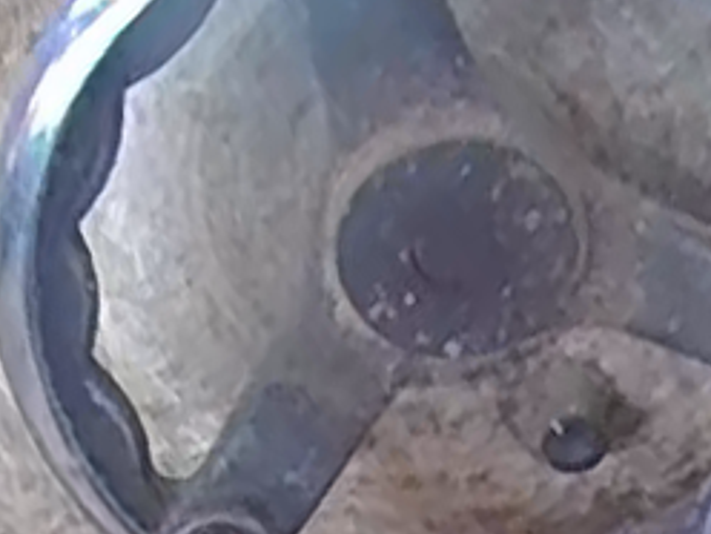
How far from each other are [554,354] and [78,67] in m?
0.137

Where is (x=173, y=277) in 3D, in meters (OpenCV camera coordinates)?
(-0.037, 0.002, 0.336)

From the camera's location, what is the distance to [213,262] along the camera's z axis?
33.4 centimetres

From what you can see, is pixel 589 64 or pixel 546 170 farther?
pixel 589 64

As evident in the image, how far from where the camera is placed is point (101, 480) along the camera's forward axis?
295 millimetres

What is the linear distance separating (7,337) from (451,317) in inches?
3.17

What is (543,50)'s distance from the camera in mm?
317

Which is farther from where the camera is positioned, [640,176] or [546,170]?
[640,176]

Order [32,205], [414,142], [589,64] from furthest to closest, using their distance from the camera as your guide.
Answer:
1. [589,64]
2. [414,142]
3. [32,205]

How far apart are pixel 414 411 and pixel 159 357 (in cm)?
5.5

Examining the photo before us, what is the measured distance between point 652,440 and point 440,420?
1.82 inches

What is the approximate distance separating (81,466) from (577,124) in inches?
4.59

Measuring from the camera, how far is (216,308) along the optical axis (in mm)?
340

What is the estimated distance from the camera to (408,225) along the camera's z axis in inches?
11.64

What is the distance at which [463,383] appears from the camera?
35.3 cm

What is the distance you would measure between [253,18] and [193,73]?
1.6 centimetres

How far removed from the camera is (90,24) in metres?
0.246

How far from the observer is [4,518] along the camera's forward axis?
14.34 inches

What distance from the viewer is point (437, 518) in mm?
368

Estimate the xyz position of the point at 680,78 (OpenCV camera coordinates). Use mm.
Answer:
(63, -36, 321)

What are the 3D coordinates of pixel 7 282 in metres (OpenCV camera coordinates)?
(-0.057, 0.003, 0.275)

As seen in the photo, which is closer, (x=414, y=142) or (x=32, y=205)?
(x=32, y=205)

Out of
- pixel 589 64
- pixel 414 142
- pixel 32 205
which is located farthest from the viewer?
pixel 589 64
